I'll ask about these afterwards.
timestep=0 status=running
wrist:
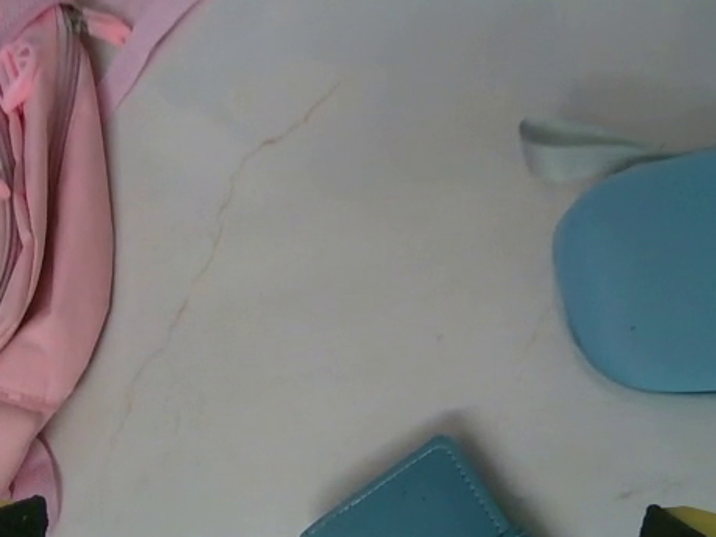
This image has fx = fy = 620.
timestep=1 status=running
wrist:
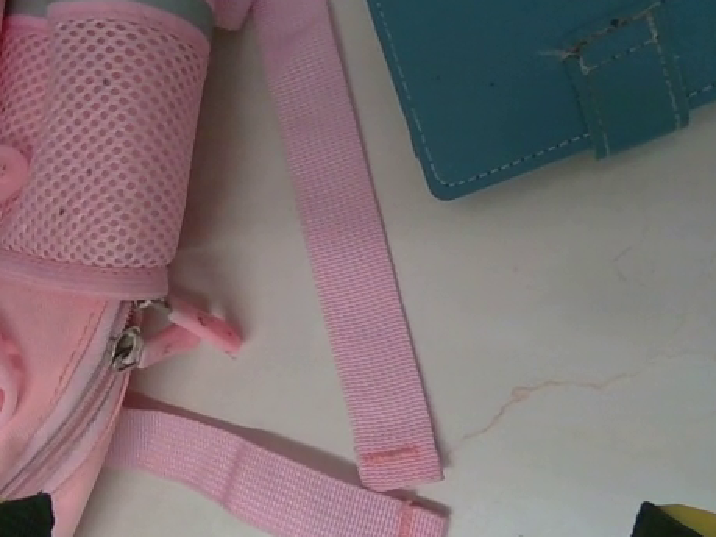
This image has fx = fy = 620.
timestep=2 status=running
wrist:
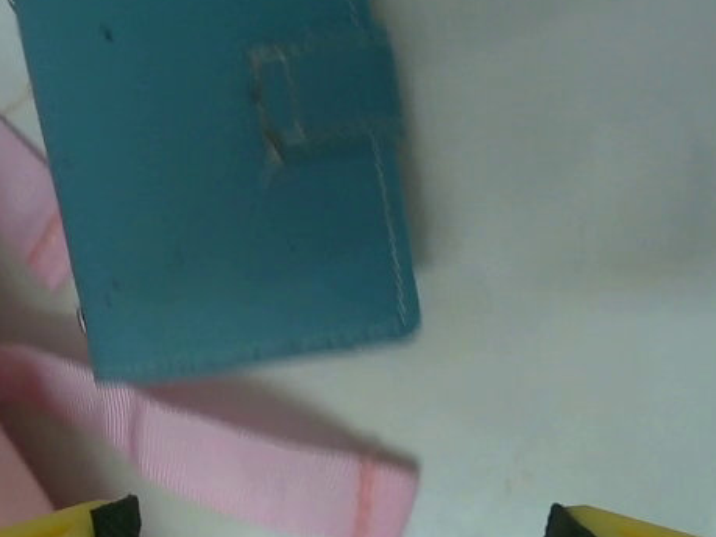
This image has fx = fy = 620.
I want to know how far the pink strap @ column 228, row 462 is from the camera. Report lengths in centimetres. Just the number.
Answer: 16.1
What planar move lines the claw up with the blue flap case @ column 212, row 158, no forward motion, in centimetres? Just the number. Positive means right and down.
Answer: -2.8, -4.3
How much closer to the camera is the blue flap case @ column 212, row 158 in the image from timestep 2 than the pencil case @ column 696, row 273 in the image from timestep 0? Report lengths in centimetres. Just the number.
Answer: 3.7
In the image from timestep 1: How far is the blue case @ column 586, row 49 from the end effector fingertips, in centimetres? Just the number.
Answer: 12.7
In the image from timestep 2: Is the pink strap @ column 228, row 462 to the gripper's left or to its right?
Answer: left
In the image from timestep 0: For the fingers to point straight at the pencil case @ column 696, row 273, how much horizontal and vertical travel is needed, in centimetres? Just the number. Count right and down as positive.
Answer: 9.9, -0.6
